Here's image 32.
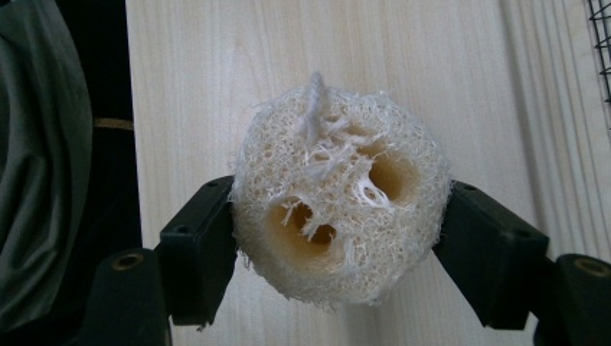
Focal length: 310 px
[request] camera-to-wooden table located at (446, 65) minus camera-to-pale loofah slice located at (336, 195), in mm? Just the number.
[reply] 89
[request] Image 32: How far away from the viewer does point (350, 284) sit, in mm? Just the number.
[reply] 73
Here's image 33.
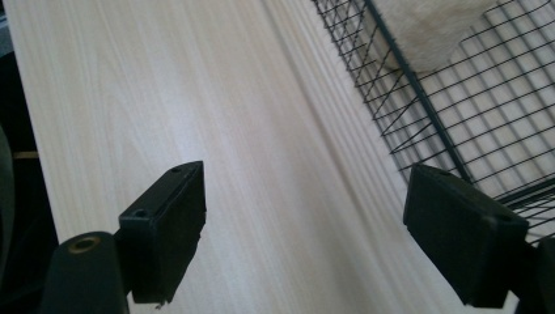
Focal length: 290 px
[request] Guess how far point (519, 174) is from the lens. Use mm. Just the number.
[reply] 181
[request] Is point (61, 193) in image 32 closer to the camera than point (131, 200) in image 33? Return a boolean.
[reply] false
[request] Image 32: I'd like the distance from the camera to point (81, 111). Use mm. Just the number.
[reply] 289
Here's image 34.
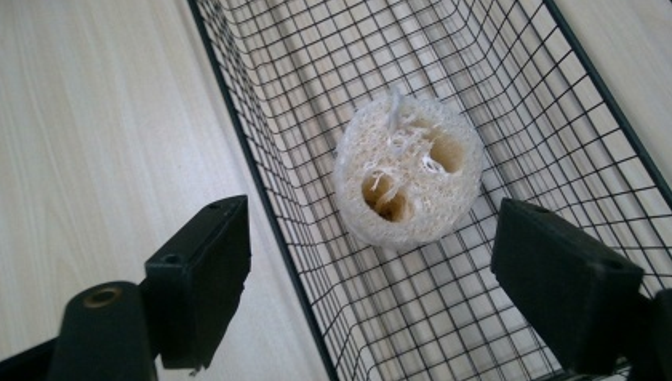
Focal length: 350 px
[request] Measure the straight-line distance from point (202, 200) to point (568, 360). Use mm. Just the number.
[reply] 217
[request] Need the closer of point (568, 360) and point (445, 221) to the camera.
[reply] point (568, 360)
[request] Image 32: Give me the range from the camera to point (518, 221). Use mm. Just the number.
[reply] 69
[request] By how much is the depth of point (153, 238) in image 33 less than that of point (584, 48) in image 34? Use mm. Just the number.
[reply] 152
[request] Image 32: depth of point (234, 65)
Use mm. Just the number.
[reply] 178
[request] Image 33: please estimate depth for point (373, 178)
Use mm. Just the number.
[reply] 191
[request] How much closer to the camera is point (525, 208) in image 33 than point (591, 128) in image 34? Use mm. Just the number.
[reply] 33
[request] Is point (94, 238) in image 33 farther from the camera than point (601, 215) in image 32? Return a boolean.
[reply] false
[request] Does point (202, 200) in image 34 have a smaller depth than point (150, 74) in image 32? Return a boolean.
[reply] false
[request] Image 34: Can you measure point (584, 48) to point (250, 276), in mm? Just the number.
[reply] 256
